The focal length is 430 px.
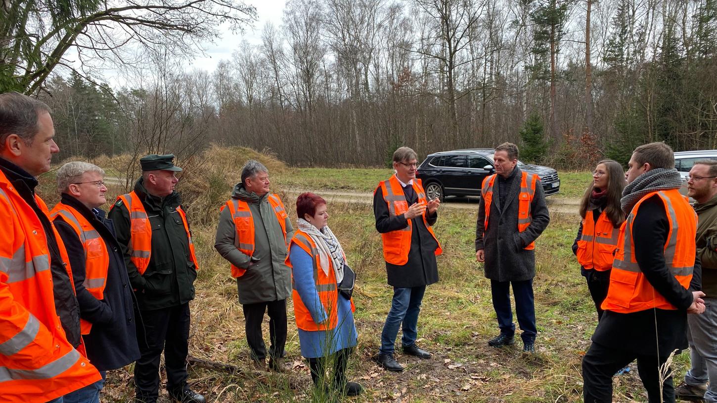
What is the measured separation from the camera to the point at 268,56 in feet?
121

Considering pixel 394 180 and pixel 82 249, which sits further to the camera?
pixel 394 180

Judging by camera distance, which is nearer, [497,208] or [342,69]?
[497,208]

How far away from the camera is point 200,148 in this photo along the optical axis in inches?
380

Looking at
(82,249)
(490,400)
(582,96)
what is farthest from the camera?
(582,96)

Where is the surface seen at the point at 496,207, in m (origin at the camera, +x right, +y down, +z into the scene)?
(1.34, 0.06, 4.16)

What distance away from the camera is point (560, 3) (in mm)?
23938

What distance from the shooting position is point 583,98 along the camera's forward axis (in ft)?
97.3

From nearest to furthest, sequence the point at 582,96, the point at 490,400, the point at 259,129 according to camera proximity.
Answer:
the point at 490,400 < the point at 582,96 < the point at 259,129

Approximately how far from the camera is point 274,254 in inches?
150

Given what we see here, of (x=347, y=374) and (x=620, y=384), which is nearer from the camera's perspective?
(x=347, y=374)

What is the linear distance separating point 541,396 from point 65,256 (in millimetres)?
3363

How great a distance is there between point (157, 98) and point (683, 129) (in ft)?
66.0

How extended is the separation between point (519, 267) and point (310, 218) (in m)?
2.20

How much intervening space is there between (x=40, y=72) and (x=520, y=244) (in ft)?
22.2

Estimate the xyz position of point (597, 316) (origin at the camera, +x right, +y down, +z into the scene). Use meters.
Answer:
(2.87, 1.39, 5.12)

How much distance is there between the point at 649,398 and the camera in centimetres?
279

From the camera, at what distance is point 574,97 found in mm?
29734

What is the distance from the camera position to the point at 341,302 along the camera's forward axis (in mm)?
3059

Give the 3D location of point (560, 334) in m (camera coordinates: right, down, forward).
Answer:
(2.22, 1.46, 4.69)

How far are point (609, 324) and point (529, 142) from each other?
68.6 feet

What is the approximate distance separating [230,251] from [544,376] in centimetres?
290

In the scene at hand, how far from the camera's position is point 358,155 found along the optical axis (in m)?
32.4
